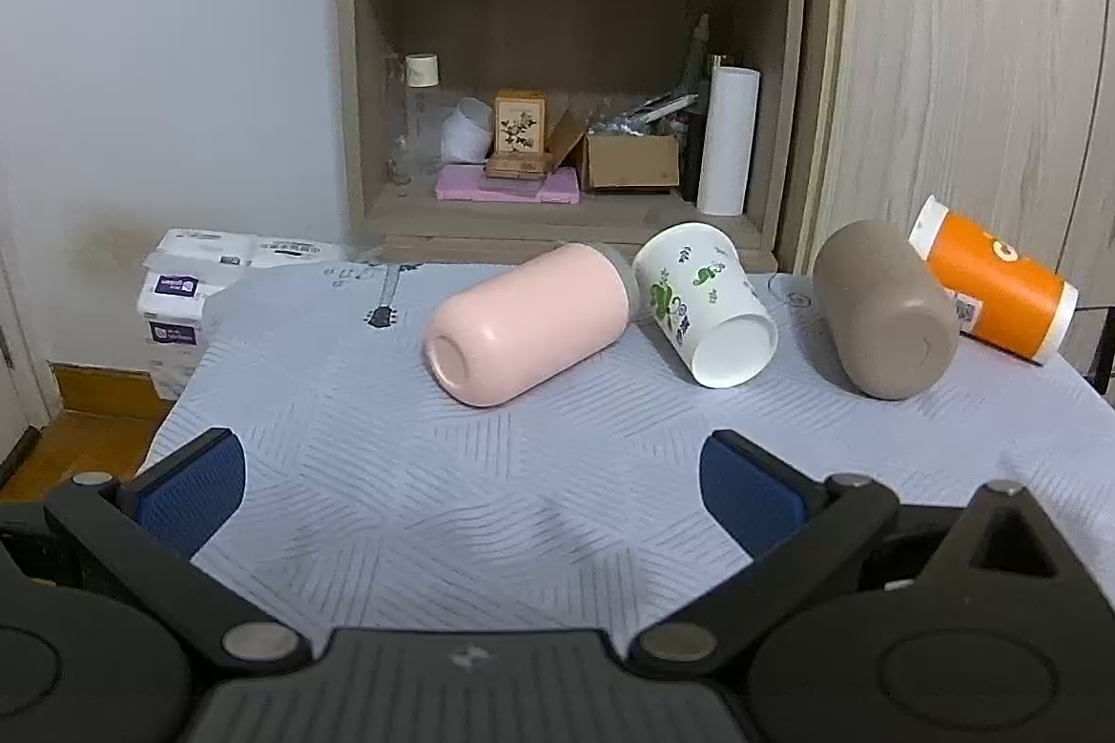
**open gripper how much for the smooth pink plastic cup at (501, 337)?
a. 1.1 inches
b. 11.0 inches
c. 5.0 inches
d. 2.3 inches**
d. 2.3 inches

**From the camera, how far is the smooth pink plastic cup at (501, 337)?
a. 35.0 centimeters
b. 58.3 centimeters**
a. 35.0 centimeters

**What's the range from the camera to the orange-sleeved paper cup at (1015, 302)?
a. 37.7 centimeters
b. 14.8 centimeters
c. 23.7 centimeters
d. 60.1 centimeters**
a. 37.7 centimeters

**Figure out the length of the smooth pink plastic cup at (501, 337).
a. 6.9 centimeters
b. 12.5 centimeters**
b. 12.5 centimeters

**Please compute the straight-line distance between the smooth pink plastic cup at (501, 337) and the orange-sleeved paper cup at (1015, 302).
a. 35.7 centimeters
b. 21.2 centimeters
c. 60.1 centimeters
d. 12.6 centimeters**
a. 35.7 centimeters

